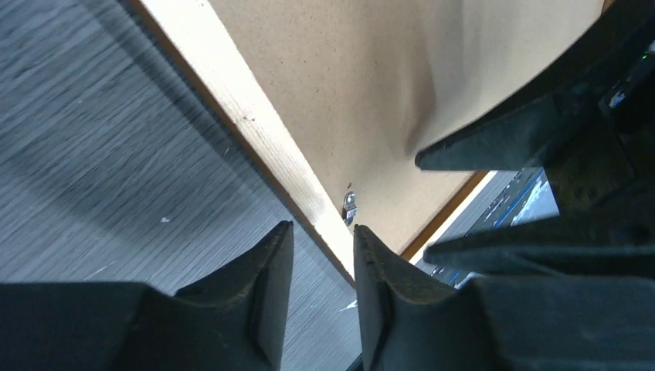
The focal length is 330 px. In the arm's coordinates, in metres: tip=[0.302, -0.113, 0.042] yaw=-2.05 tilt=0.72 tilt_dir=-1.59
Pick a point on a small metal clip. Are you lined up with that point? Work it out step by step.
Small metal clip: at (348, 200)
Spot straight below the gripper: (304, 213)
Error right in the picture ≈ 0.035 m
Error up in the picture ≈ -0.012 m, ignoring height (the point only appears above the landing spot because of the viewpoint)
Picture right, in the arm's axes = (cos(yaw), sin(yaw)) = (cos(-2.05), sin(-2.05)) = (-0.461, -0.887)
Picture up, in the arm's axes = (-sin(yaw), cos(yaw)) = (0.887, -0.461)
Move = error right × picture right + error up × picture up = 0.035 × (-0.461, -0.887) + (-0.012) × (0.887, -0.461) = (-0.027, -0.026) m
New position = tip + move = (0.302, -0.113) + (-0.027, -0.026) = (0.275, -0.139) m
Distance to move = √((-0.027)² + (-0.026)²) = 0.037 m
Lined up (within 0.02 m)? 0.037 ≥ 0.02, so no
